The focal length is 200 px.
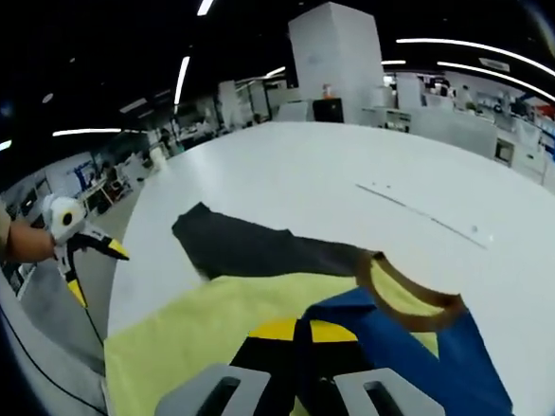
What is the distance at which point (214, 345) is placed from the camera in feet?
0.542

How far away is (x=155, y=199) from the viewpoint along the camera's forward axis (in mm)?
661

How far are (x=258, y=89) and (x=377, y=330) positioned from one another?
5.457 meters

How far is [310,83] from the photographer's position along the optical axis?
9.359ft

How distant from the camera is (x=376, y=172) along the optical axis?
43.3 cm

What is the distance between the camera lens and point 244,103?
4733 mm

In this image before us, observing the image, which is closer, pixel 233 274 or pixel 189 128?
pixel 233 274

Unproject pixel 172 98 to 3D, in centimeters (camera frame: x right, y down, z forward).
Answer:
(-288.3, -301.0, 432.6)

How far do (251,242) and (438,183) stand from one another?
1.371ft

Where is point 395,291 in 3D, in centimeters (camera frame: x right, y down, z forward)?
(12.6, 8.9, 17.6)

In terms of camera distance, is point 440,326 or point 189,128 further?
point 189,128

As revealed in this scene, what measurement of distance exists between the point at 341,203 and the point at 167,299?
336mm

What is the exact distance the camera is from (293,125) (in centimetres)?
123.2

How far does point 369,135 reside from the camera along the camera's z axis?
2.400 ft

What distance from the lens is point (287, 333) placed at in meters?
0.081

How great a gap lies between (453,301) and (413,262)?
81 millimetres

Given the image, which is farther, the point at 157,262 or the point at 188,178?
the point at 188,178

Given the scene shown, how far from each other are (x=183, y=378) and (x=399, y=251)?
0.306 metres

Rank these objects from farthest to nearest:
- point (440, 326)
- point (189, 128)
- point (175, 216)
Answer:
1. point (189, 128)
2. point (175, 216)
3. point (440, 326)

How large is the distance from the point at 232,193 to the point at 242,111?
5.043 m

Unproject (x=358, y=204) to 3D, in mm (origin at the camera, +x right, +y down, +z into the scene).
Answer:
(146, -8, 344)

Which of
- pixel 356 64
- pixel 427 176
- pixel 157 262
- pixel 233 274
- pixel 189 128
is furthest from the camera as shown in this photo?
pixel 189 128

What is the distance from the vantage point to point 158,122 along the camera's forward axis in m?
4.435
